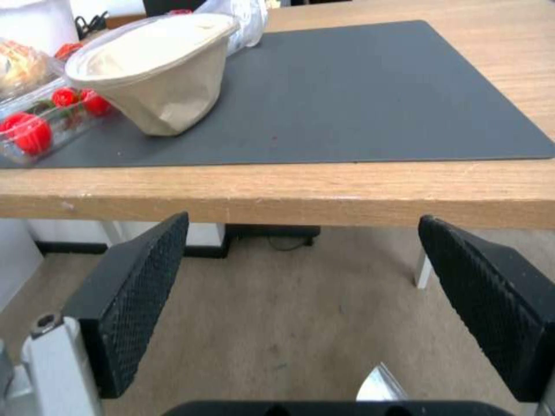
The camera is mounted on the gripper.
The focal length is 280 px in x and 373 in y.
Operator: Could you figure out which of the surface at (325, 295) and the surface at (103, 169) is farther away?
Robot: the surface at (325, 295)
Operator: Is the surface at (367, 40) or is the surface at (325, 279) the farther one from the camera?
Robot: the surface at (325, 279)
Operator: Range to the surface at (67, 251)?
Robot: 50.7 inches
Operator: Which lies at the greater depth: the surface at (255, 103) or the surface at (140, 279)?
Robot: the surface at (255, 103)
